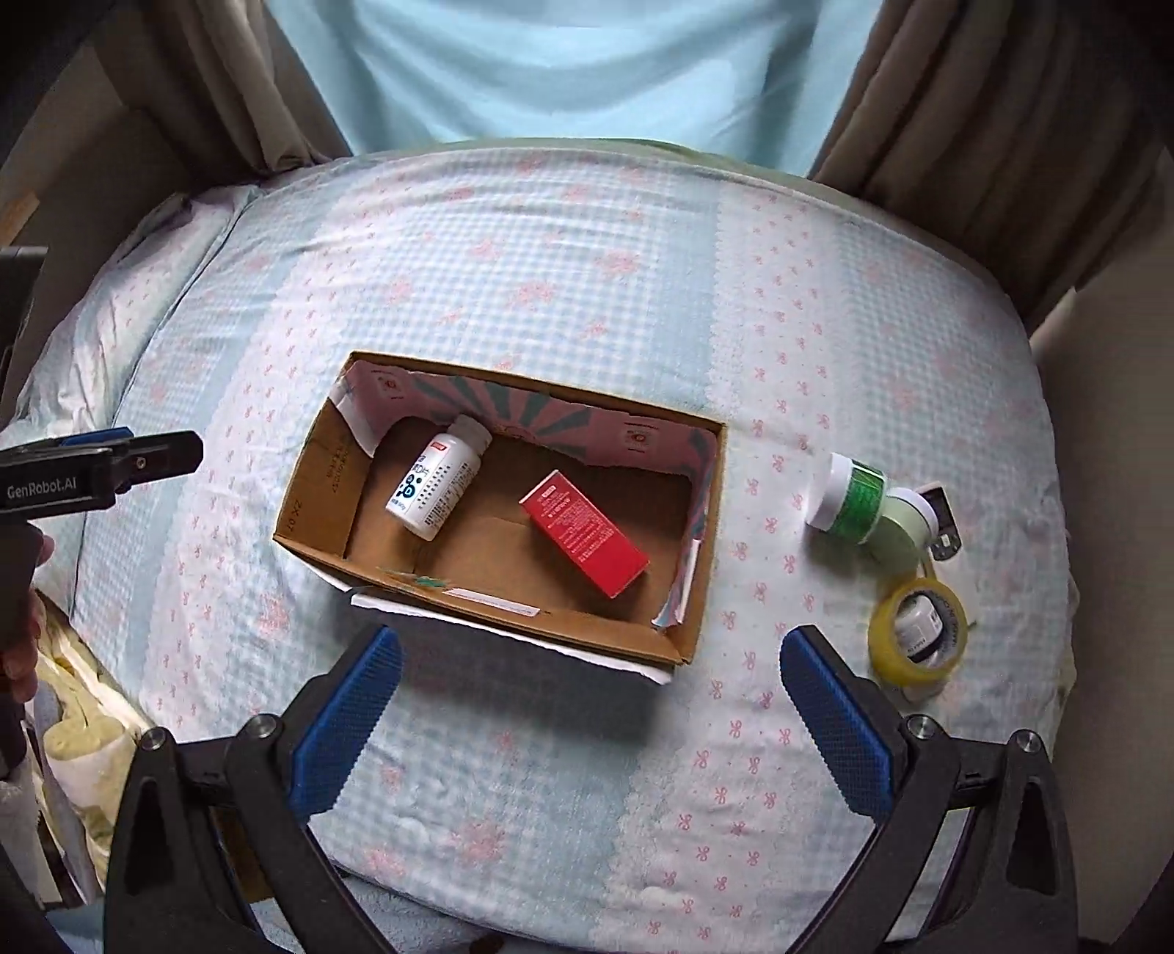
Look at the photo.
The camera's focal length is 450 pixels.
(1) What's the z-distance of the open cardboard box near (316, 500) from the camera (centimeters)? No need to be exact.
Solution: Maybe 31 centimeters.
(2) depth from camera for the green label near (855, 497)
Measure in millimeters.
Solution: The green label near (855, 497) sits about 316 millimeters away.
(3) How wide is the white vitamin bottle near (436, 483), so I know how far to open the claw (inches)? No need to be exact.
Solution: About 2 inches across.
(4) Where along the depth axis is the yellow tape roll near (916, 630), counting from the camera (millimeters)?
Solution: Estimated at 301 millimeters.
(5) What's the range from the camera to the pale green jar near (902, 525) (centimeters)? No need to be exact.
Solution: Around 31 centimeters.
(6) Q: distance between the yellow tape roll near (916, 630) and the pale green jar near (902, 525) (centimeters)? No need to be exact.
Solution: Straight line: 9 centimeters.
